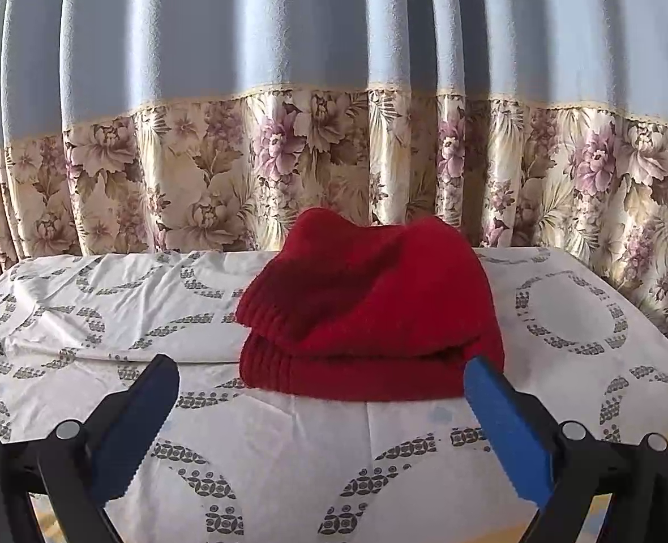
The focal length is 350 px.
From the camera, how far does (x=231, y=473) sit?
7.55 inches

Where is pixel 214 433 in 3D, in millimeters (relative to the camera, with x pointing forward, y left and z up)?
(222, 84, -117)

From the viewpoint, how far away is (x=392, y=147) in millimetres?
550

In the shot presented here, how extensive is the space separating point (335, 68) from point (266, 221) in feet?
1.039

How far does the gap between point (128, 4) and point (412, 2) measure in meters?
0.581

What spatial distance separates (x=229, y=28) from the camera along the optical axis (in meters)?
0.523

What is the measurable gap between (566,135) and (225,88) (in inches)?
25.92

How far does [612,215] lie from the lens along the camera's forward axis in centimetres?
48.2

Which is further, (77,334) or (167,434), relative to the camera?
(77,334)

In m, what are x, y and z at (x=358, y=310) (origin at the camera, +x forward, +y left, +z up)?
(0.264, -0.018, -0.029)

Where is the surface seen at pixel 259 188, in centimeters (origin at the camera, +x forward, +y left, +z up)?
(61.1, 13.4, 15.0)

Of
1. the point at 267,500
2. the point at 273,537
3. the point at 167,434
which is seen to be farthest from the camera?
the point at 167,434

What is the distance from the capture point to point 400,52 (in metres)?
0.485

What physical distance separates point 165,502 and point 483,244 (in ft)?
2.137

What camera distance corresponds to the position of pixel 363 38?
1.756ft

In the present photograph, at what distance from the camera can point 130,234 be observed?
0.728m

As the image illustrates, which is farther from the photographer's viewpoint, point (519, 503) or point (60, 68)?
point (60, 68)

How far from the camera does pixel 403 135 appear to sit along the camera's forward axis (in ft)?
1.776

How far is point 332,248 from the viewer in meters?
0.329

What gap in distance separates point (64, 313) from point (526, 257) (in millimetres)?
656

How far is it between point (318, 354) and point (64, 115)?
2.481 ft

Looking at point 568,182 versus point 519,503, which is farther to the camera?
point 568,182

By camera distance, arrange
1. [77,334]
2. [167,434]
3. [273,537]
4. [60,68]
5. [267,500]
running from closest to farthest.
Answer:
[273,537] < [267,500] < [167,434] < [77,334] < [60,68]
